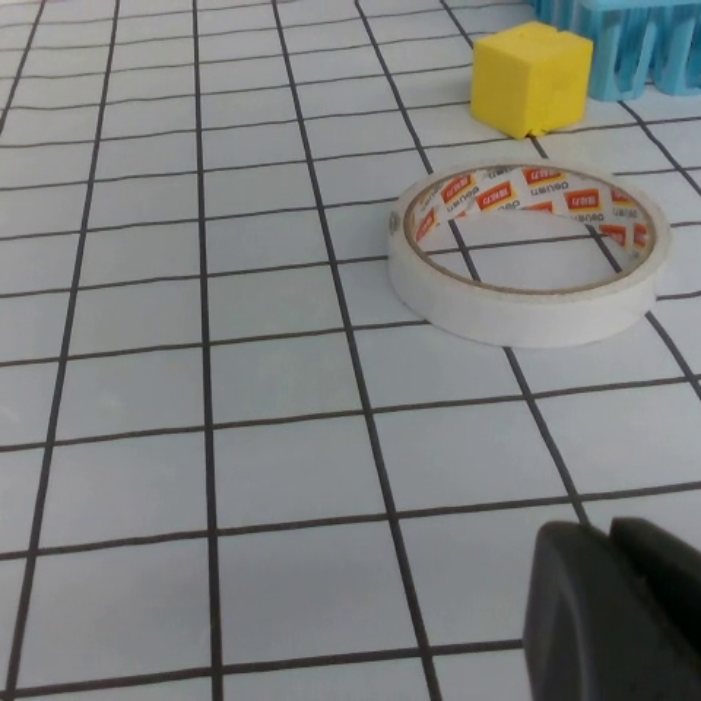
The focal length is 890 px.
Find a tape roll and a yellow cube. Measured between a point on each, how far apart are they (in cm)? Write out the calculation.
Tape roll: pixel (529, 249), depth ≈ 36.4 cm
Yellow cube: pixel (532, 76), depth ≈ 41.7 cm
Gap in the image plane ≈ 8.8 cm
Depth gap = 41.7 - 36.4 = 5.3 cm
Distance = sqrt(gap in the image plane^2 + depth gap^2) = sqrt(8.8^2 + 5.3^2) = 10.3 cm
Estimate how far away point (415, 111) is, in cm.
47.2
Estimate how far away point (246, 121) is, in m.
0.477
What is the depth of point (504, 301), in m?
0.306
